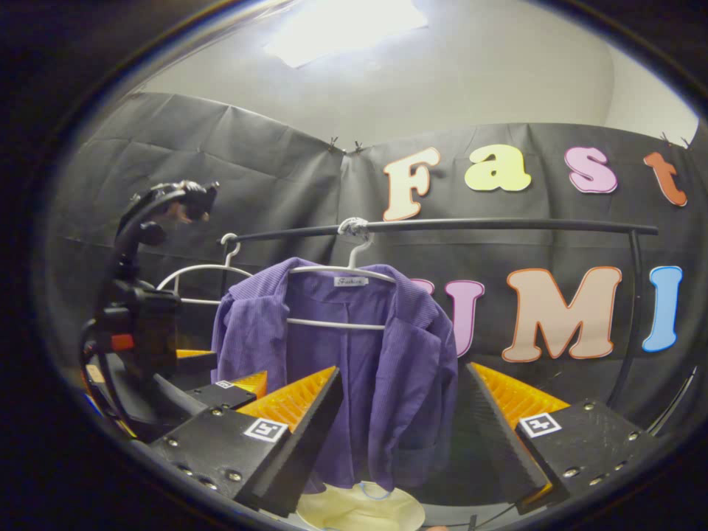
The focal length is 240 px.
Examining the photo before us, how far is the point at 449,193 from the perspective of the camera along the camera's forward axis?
75.0 centimetres

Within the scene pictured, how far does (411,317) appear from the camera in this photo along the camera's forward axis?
14.07 inches

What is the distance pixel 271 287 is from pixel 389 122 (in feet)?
4.014

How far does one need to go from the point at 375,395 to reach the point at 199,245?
739 millimetres

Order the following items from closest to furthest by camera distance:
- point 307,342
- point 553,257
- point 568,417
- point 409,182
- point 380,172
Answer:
point 568,417 → point 307,342 → point 553,257 → point 409,182 → point 380,172

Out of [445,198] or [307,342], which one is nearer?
[307,342]

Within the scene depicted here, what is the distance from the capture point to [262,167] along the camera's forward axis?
0.834 meters

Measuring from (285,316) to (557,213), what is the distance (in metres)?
0.760

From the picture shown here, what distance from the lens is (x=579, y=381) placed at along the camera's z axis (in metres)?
0.336

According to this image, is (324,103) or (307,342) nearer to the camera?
(307,342)

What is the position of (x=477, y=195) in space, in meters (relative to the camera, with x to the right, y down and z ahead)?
(0.402, -0.272, 0.677)

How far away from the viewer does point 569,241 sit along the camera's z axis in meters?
0.447

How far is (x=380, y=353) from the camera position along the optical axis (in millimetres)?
358

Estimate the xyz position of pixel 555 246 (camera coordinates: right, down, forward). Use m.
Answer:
(0.549, -0.066, 0.473)

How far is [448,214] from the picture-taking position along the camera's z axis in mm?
729

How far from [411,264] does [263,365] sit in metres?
0.610

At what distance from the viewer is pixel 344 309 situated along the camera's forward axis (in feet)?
1.166

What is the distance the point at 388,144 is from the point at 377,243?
25.01 inches

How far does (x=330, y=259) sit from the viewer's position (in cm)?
94.3

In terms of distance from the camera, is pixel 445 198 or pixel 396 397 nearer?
pixel 396 397

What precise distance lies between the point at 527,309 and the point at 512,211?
345mm

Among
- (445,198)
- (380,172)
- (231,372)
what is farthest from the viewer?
(380,172)

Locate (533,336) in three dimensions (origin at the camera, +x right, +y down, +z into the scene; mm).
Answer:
(462, 216, 459)
